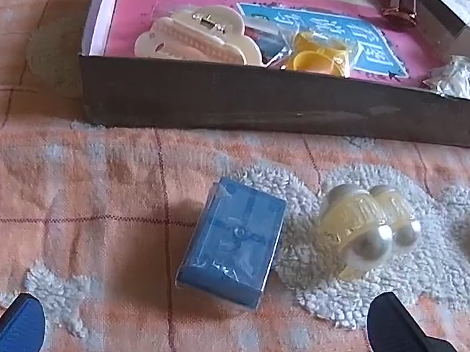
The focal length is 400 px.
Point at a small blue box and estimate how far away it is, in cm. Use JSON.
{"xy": [230, 255], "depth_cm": 13.9}
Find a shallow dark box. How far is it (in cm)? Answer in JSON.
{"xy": [130, 91], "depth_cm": 17.7}
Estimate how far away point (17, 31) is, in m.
0.242
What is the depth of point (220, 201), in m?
0.150
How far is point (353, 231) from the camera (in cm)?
14.9
